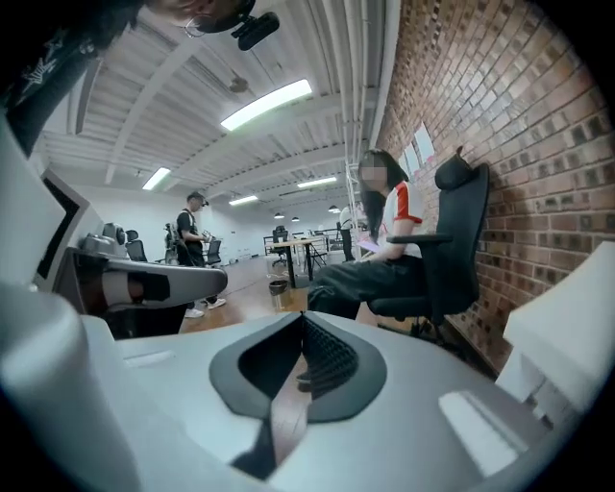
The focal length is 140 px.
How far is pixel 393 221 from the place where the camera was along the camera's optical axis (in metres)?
0.57

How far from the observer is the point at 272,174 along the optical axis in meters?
3.59

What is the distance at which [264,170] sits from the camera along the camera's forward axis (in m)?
3.62

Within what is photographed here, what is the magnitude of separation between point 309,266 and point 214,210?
410.4cm

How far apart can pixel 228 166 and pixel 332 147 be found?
2.69 metres

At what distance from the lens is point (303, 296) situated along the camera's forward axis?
6.044 feet

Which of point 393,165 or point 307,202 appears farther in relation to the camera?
point 307,202

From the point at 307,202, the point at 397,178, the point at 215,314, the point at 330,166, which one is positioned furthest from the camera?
the point at 307,202

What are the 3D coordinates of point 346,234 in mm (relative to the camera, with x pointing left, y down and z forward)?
(-1014, -89, 3390)

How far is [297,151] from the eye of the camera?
10.473ft

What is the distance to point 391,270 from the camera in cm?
51.3

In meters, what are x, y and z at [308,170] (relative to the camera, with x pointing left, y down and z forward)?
(-0.139, -2.050, 4.099)

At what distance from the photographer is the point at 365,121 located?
6.821 ft

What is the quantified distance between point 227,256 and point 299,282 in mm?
3522

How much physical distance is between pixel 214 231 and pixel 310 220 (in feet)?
11.00

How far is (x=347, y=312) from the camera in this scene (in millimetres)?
540

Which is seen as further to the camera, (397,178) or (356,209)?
(356,209)
